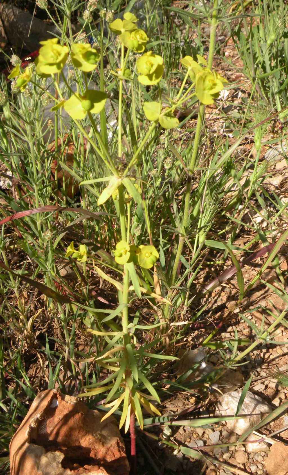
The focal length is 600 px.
- width across the pale limestone rock at x=246, y=408 (m): 0.051
- further back: the yellow flower cluster at x=204, y=79 or the pale limestone rock at x=246, y=408: pale limestone rock
- distance the broad green leaf blade at x=137, y=409 to the narrow green leaf at x=125, y=407 (m): 0.013
- the narrow green leaf at x=125, y=407 major axis length (m): 0.043
- width (the narrow green leaf at x=125, y=407) (m): 0.005
- true width of the broad green leaf blade at x=137, y=409 (m): 0.006
- approx. length of the yellow flower cluster at x=204, y=79 (m): 0.042
